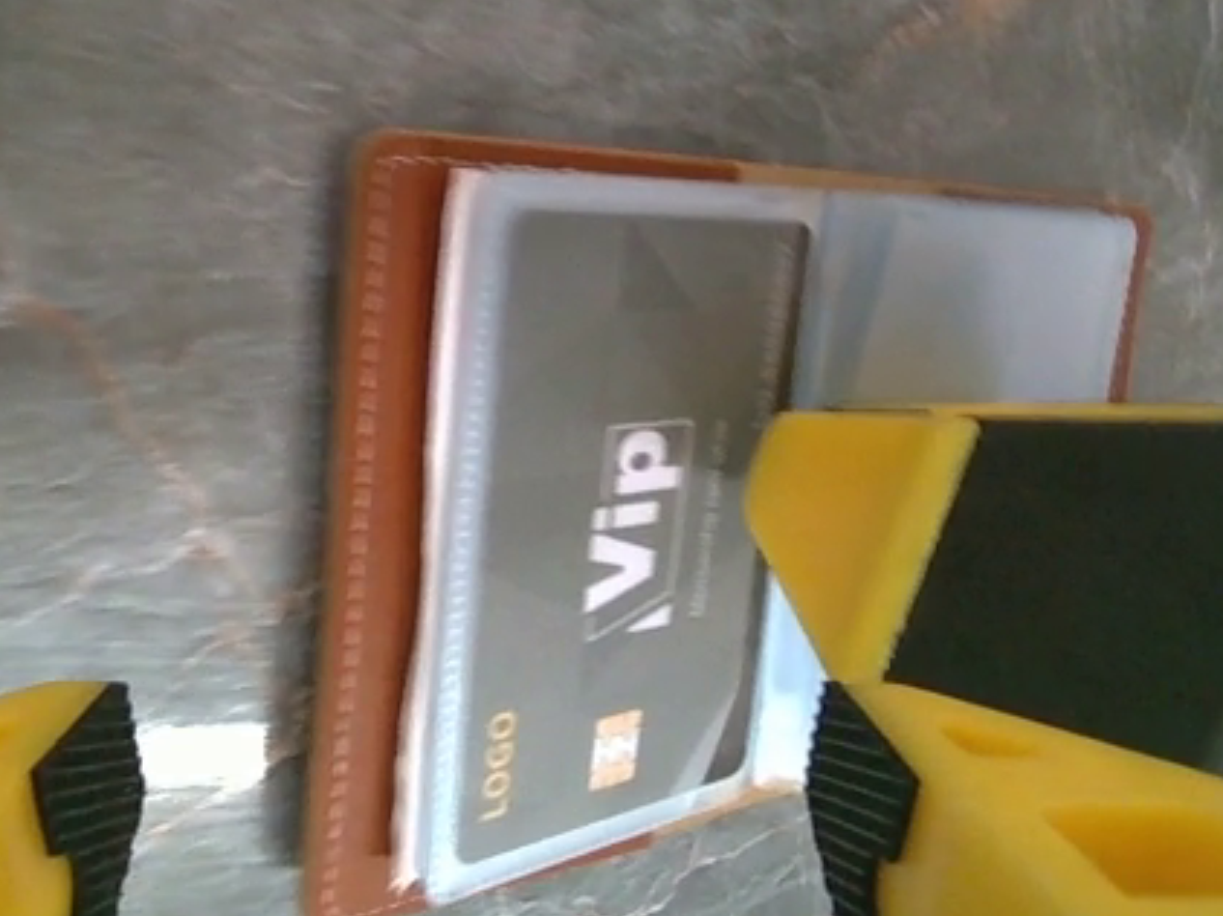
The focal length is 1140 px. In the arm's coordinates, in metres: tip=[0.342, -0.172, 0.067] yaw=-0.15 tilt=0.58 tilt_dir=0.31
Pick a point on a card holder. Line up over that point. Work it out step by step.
Card holder: at (363, 575)
Where the gripper would land: (251, 518)
Offset right in the picture: about 0.013 m
Offset up in the picture: about -0.008 m
Picture right, in the arm's axes = (cos(yaw), sin(yaw)) = (cos(-0.15), sin(-0.15)) = (0.989, -0.149)
Picture up, in the arm's axes = (-sin(yaw), cos(yaw)) = (0.149, 0.989)
Move = offset right * picture right + offset up * picture up = 0.013 * (0.989, -0.149) + (-0.008) * (0.149, 0.989) = (0.012, -0.010) m
Goal = tip + move = (0.342, -0.172) + (0.012, -0.010) = (0.354, -0.182) m
Length of the move = sqrt(0.012^2 + (-0.010)^2) = 0.016 m
Lined up to begin with (within 0.02 m)? 0.016 < 0.02, so yes
